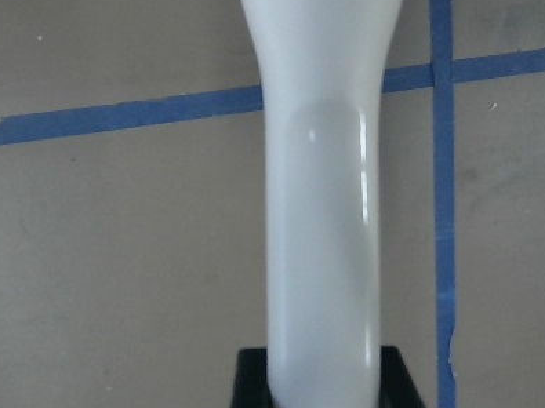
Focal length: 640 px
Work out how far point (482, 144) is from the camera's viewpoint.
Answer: 11.1 inches.
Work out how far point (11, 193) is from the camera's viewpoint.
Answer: 9.3 inches.
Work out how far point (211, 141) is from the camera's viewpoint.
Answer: 9.8 inches.
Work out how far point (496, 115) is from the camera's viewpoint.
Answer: 11.0 inches.
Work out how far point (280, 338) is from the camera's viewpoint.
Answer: 5.3 inches.
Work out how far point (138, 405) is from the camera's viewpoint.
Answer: 11.0 inches.
